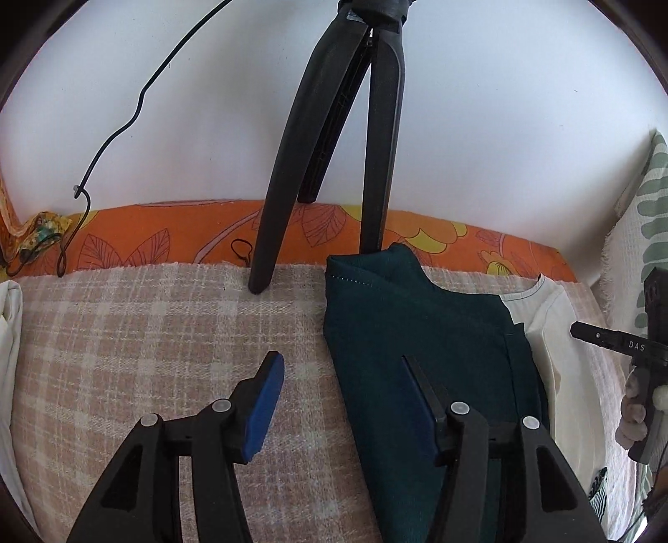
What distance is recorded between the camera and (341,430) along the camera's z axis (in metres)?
0.117

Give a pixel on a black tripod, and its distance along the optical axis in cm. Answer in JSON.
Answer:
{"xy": [330, 145], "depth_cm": 15.6}

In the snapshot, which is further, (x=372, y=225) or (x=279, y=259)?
(x=279, y=259)

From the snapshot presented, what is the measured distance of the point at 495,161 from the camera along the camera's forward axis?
0.675ft

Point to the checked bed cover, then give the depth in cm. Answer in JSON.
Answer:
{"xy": [125, 334], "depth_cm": 11.4}

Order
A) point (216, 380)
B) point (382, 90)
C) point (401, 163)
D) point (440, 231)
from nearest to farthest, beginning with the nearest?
point (382, 90) < point (216, 380) < point (401, 163) < point (440, 231)

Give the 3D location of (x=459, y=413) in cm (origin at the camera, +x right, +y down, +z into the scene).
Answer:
(3.8, 3.8, 6.6)

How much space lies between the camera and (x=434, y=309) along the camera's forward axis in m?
0.156

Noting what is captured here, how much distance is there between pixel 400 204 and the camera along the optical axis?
0.811 feet

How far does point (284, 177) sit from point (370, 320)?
0.285 ft

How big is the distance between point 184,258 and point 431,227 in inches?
9.15

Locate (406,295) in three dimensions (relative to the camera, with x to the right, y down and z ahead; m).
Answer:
(0.042, 0.004, 0.149)

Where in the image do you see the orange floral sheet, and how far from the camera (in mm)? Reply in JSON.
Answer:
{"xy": [166, 233], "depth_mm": 166}

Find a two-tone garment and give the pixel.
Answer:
(417, 355)

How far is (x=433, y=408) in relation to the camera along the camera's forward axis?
0.241 ft

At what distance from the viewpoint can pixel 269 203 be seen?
121 mm

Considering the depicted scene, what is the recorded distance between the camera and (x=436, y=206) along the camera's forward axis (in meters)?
0.254

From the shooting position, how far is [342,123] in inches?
5.50

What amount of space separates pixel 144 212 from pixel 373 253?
0.650 feet

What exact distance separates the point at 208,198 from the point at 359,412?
205 mm

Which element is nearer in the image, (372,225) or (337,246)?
(372,225)
